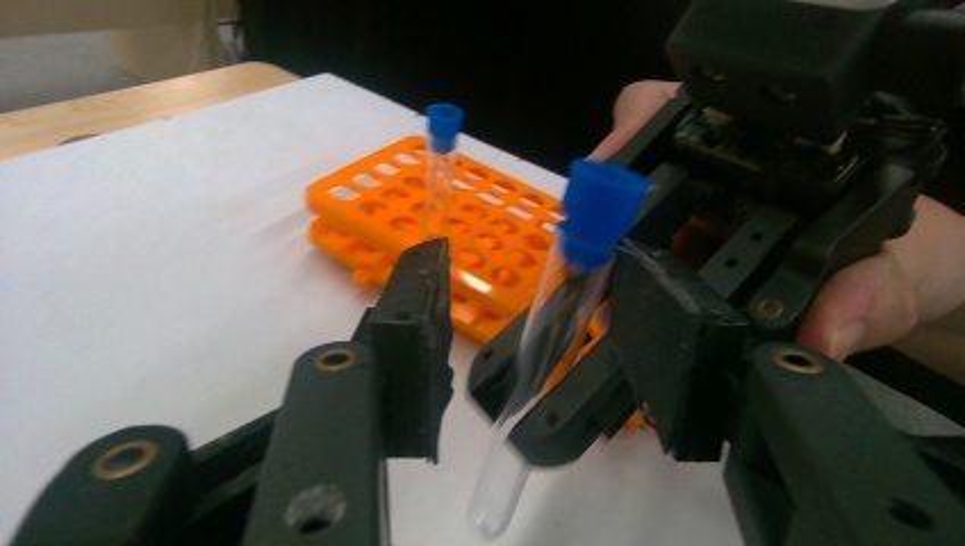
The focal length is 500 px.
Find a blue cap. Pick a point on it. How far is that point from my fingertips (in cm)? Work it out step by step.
Where the fingertips would meet: at (526, 281), depth ≈ 11.2 cm
Blue cap: at (608, 187), depth ≈ 9.4 cm
Forward = object depth - fingertip depth = 9.4 - 11.2 = -1.8 cm
Right of the fingertips ≈ 1.4 cm
Down from the fingertips ≈ -1.8 cm
Distance = √(forward² + right² + down²) = √((-1.8)² + 1.4² + (-1.8)²) = 2.9 cm
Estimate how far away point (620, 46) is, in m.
0.921
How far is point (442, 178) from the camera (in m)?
0.249
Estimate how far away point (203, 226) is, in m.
0.319
